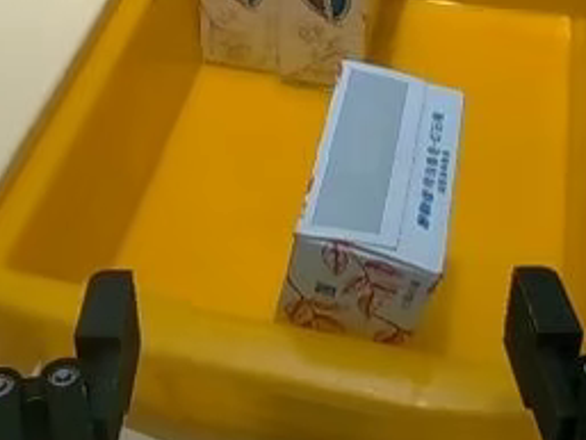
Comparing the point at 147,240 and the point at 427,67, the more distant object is the point at 427,67.
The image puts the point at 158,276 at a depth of 327 mm.
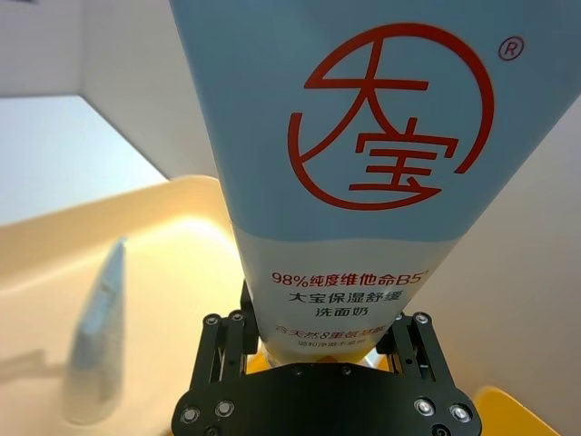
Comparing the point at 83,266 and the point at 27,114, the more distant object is the point at 27,114.
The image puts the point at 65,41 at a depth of 620 mm.
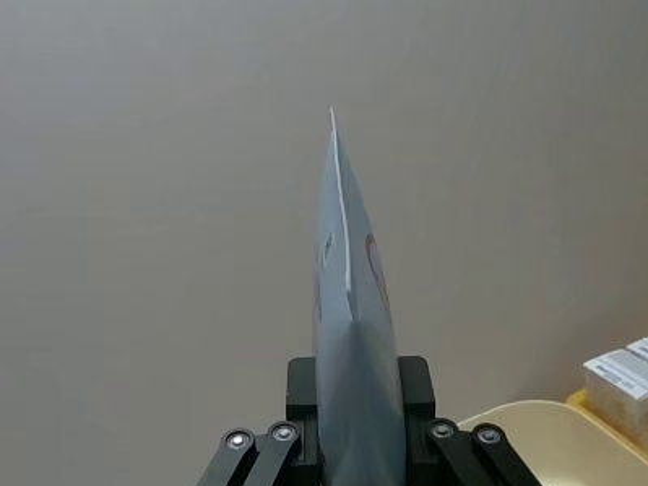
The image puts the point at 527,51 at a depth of 436 mm.
